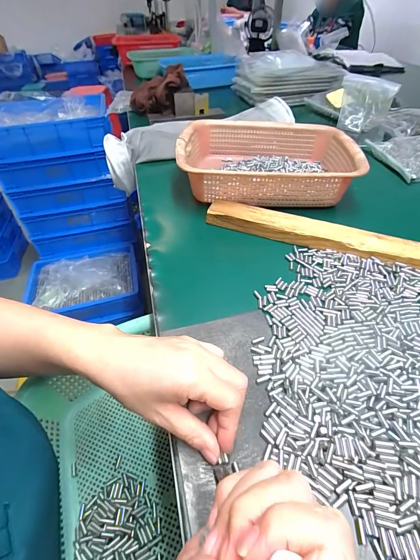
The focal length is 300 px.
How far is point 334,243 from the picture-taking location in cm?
39.1

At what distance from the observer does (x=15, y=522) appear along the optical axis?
0.606 ft

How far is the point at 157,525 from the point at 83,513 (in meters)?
0.080

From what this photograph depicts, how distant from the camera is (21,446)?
211 mm

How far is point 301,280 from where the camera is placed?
364 millimetres

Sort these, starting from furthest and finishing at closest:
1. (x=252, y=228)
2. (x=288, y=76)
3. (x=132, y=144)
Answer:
(x=288, y=76) → (x=132, y=144) → (x=252, y=228)

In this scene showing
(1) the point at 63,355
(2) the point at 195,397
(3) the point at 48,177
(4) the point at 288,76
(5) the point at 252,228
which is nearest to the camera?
(2) the point at 195,397

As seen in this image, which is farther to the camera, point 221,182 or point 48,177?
point 48,177

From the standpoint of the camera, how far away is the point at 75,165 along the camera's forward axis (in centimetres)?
101.1

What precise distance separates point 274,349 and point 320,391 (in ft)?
0.182

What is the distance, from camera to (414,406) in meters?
0.247

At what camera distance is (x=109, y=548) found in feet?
1.010

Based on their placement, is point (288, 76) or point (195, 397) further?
point (288, 76)

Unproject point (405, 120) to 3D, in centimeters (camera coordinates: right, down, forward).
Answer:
(44.1, -36.1, 64.8)

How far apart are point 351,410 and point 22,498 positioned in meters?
0.240

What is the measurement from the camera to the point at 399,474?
22.1cm

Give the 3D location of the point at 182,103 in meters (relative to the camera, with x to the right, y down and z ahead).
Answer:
(-0.075, -0.477, 0.776)

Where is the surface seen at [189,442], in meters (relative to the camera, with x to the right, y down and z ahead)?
(-0.015, 0.120, 0.229)

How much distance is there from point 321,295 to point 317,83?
80.6 cm

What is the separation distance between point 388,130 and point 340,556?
808 mm

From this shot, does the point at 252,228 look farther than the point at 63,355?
Yes

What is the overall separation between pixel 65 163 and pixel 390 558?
3.797 ft

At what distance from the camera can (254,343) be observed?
30.5cm
